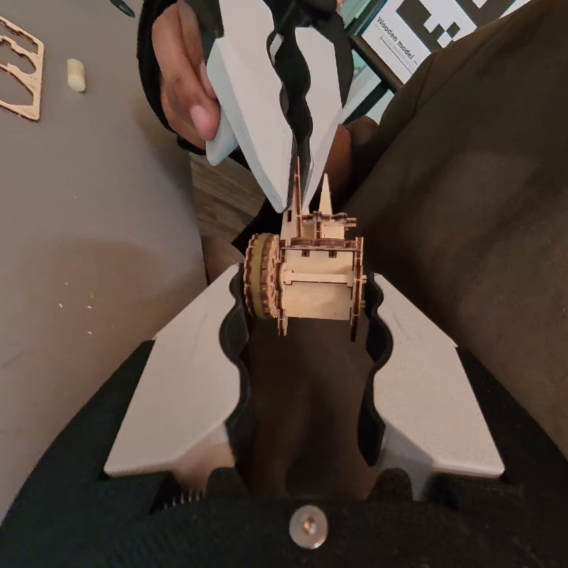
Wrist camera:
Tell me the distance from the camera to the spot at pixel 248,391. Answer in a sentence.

It's 3.0 inches away.

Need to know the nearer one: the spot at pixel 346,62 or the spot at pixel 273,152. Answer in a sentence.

The closer one is the spot at pixel 273,152.

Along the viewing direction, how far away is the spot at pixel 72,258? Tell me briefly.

Roughly 6.7 inches from the viewpoint.

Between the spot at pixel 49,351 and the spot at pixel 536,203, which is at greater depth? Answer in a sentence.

The spot at pixel 536,203 is further.

